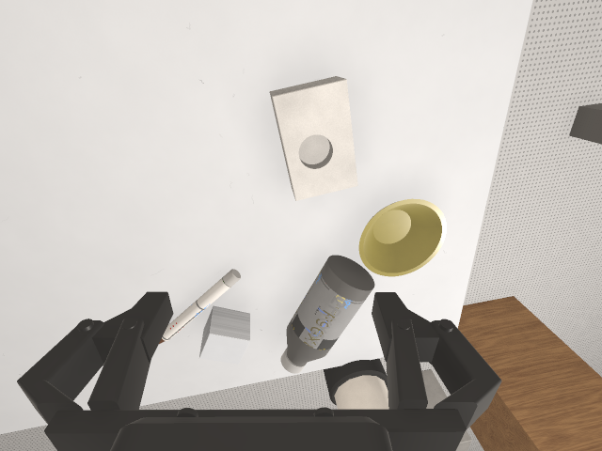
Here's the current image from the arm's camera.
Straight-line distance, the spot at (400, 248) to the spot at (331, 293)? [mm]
96 millimetres.

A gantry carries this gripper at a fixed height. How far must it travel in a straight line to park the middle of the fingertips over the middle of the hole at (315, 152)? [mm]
50 millimetres.

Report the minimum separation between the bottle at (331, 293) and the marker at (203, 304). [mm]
73 millimetres.

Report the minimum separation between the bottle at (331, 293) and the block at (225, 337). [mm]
41 millimetres.

